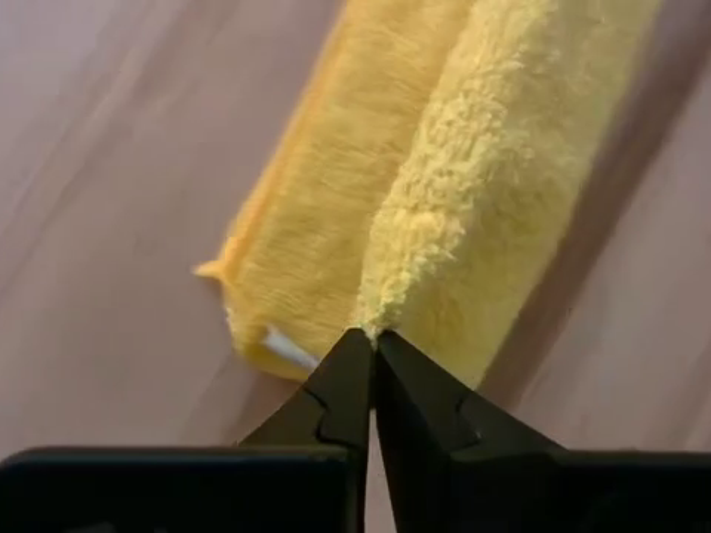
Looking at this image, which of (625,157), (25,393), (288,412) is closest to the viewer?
(288,412)

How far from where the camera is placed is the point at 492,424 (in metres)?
0.065

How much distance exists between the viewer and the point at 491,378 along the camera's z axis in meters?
0.154

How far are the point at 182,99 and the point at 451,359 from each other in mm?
110

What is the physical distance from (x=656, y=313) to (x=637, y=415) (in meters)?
0.035

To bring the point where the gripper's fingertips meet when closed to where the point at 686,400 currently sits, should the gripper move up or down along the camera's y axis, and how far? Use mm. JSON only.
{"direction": "down", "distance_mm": 25}

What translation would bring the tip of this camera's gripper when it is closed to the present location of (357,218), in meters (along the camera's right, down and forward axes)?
(-0.005, -0.034, 0.031)

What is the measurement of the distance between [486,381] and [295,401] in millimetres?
98

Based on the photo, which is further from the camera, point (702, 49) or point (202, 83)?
point (702, 49)

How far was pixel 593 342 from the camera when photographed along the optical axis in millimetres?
160

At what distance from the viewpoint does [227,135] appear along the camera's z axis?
145mm

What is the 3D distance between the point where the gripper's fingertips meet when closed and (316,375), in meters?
0.031

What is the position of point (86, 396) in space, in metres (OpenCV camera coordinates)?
(-0.079, 0.038, 0.136)

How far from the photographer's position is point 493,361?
0.498ft

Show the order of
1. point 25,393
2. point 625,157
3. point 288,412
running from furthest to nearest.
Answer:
point 625,157, point 25,393, point 288,412

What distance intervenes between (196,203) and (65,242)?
1.55 inches

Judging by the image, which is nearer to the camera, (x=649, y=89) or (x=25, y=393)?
(x=25, y=393)

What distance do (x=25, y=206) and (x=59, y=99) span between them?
0.109 feet

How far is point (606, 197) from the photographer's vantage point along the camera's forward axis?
163mm

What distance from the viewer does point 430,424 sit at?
0.214ft

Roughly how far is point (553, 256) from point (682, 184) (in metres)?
0.054

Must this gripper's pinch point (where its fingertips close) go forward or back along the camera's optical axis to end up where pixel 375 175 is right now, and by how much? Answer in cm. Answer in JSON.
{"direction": "forward", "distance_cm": 3.4}

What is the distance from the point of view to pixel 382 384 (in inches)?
3.49

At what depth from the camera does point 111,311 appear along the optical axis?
0.138m

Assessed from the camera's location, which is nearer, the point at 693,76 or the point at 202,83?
the point at 202,83

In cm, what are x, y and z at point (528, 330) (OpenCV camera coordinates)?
(5.5, 2.1, 15.6)

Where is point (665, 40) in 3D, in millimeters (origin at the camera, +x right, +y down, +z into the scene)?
(107, -78, 169)
